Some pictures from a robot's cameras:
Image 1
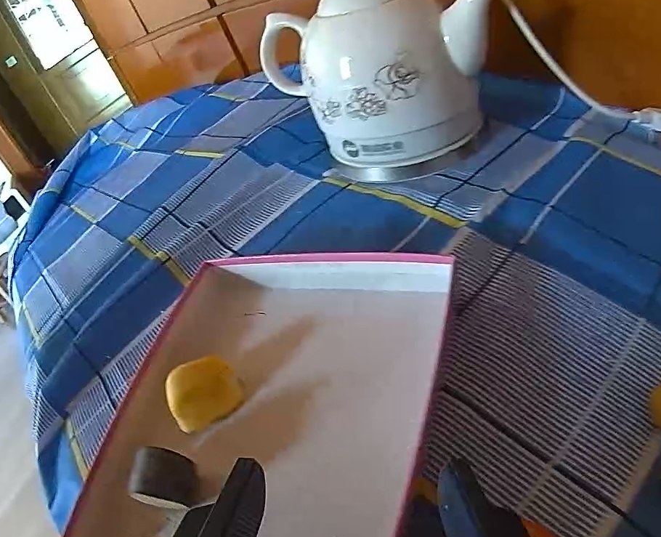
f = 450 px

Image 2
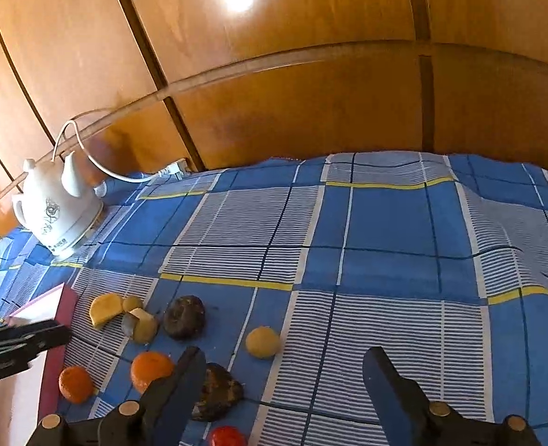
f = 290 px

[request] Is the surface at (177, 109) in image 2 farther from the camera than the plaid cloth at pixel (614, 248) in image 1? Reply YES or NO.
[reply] YES
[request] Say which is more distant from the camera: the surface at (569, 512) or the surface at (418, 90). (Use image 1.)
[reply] surface at (418, 90)
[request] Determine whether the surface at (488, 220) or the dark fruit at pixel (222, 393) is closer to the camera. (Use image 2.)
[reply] dark fruit at pixel (222, 393)
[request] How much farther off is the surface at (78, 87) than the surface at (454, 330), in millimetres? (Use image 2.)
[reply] 241
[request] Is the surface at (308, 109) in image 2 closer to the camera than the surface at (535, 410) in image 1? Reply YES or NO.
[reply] NO
